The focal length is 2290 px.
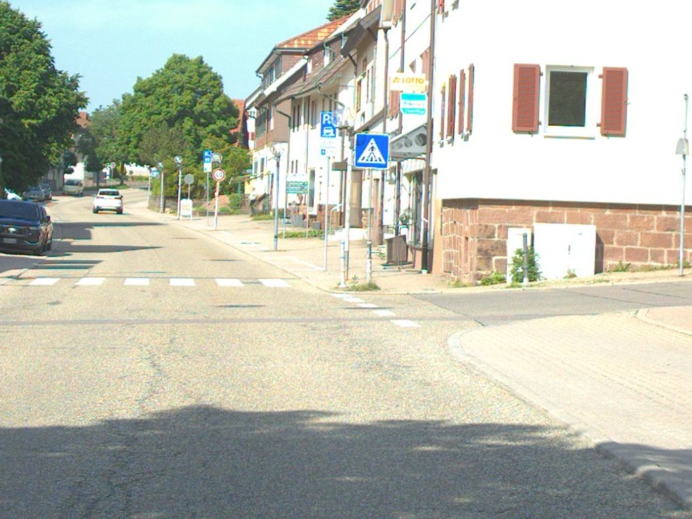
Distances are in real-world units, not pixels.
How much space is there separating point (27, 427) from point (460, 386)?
4936 millimetres

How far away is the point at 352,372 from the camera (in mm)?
20978

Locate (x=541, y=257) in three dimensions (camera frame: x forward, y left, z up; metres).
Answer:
(43.02, -3.66, 0.03)

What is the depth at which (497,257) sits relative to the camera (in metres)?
43.3

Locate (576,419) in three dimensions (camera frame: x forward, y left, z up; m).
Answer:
(16.44, -1.65, -1.13)

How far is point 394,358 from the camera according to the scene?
2312 cm

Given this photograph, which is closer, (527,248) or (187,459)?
(187,459)

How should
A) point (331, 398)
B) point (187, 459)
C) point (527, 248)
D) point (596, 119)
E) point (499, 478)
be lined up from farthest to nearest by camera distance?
point (596, 119)
point (527, 248)
point (331, 398)
point (187, 459)
point (499, 478)

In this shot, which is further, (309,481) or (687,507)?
(309,481)

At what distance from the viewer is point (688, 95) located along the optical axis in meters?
43.2

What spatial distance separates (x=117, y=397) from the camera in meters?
18.2

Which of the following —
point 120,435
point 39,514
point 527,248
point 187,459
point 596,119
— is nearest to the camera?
point 39,514

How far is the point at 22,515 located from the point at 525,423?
575 cm

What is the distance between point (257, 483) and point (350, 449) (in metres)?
1.96

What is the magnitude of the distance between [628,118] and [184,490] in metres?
31.6

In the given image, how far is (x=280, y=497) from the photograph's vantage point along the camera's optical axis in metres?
12.1

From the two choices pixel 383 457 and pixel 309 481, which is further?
pixel 383 457

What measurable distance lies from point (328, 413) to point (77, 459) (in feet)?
11.0

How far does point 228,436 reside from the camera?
15.2 m

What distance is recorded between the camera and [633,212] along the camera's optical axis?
43.4 m

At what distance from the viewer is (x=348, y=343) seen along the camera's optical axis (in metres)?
25.2

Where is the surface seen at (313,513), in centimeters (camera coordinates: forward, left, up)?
(1153, 16, -127)

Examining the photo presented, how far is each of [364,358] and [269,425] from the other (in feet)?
23.1
